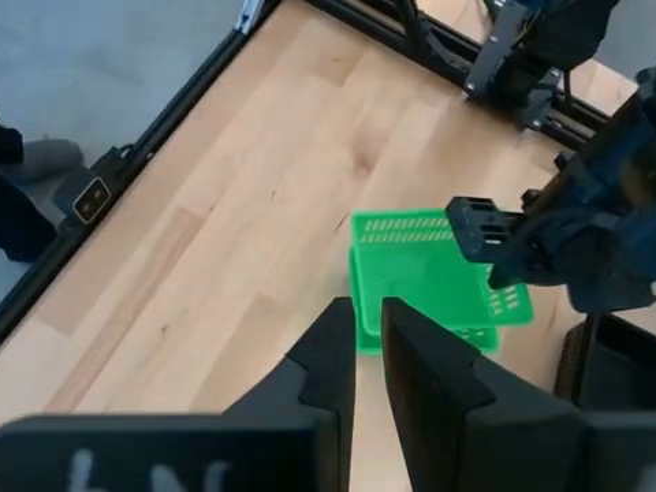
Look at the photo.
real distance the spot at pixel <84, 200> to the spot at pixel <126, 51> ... 1.3 meters
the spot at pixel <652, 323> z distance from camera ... 0.6 meters
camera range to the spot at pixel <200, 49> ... 1.6 meters
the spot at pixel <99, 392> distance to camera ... 0.4 meters
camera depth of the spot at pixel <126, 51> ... 1.5 meters
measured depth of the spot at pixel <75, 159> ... 1.3 meters
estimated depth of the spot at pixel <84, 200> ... 0.4 meters
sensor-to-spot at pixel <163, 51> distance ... 1.5 meters
